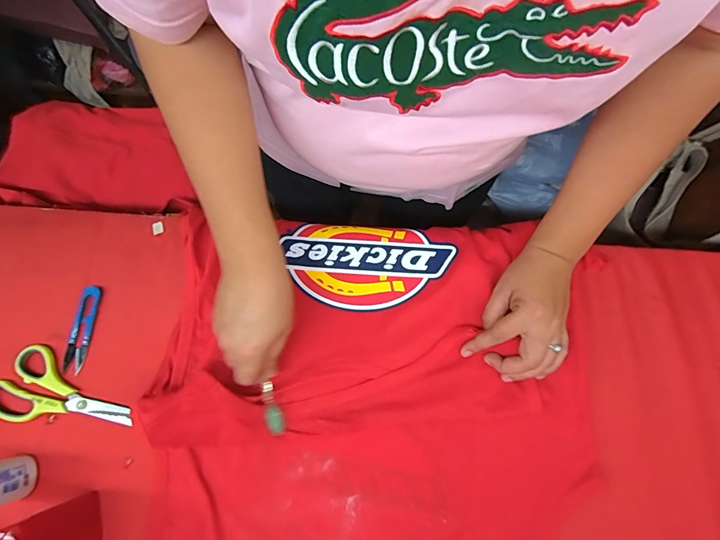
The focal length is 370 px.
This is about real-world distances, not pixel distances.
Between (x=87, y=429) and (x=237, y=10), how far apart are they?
0.454 metres

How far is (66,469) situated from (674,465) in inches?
26.47

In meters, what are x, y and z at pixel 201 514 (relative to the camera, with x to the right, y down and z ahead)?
(-0.167, 0.258, 0.390)

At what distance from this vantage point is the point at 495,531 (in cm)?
39.2

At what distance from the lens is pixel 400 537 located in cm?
39.7

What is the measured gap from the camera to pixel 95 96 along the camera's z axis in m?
1.405

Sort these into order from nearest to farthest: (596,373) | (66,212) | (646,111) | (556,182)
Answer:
(646,111)
(596,373)
(66,212)
(556,182)

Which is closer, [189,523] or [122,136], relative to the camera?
[189,523]

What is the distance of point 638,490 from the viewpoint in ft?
1.332

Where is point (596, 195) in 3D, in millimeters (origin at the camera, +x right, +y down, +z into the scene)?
(245, -77, 383)

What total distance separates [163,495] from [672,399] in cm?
58.0

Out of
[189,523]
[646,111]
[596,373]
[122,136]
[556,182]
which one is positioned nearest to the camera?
[646,111]

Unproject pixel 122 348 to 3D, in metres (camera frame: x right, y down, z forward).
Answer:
(-0.282, 0.094, 0.440)

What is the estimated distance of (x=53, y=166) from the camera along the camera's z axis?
582 millimetres

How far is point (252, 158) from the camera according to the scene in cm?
35.1

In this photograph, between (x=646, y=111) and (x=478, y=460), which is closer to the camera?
(x=646, y=111)

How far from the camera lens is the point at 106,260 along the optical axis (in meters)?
0.474

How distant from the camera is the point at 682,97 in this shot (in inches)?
12.58

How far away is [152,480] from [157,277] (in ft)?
0.759

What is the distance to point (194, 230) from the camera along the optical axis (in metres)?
0.473

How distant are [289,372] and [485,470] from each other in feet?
0.792

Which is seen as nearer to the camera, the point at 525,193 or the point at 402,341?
the point at 402,341

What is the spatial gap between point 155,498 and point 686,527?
0.573 metres
